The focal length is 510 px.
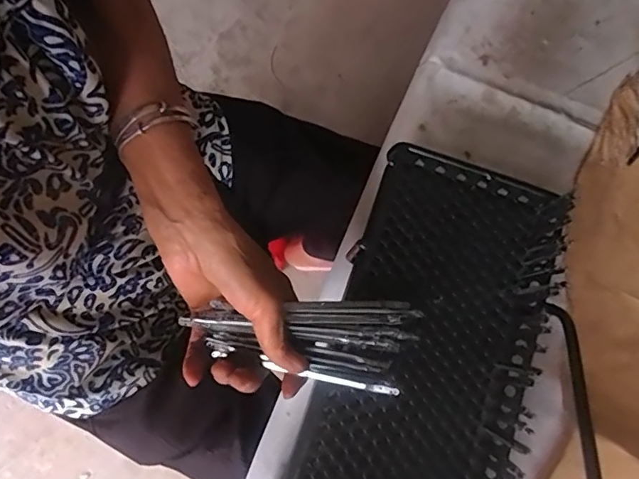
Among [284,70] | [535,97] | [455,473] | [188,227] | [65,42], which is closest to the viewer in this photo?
[65,42]

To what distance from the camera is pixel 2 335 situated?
37.3 centimetres

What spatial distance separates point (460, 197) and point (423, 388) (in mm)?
155

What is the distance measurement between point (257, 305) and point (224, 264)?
0.034 metres

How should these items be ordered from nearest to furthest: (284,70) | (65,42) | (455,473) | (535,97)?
(65,42) < (455,473) < (535,97) < (284,70)

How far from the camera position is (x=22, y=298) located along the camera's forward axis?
0.317 m

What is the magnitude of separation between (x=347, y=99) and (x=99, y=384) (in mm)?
889

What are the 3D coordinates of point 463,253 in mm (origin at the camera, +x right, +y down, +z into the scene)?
(112, 11, 407)

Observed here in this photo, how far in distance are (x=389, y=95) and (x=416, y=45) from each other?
123mm

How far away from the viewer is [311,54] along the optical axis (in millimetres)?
1202

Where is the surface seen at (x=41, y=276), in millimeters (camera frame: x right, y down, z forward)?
(-171, 23, 304)

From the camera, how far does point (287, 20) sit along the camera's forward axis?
1.222m

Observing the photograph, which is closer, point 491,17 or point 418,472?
point 418,472

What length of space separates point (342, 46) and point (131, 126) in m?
0.958

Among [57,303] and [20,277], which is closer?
[20,277]

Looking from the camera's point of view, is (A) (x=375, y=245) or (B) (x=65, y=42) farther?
(A) (x=375, y=245)

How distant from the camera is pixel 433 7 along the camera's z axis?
1.132m

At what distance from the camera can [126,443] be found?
19.23 inches

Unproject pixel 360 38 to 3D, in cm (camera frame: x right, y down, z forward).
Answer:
(9.5, -47.1, 119.5)

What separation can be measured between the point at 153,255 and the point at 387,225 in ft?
0.662

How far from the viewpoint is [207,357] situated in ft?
1.194

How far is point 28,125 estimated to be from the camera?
270 mm

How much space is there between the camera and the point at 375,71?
117.0cm
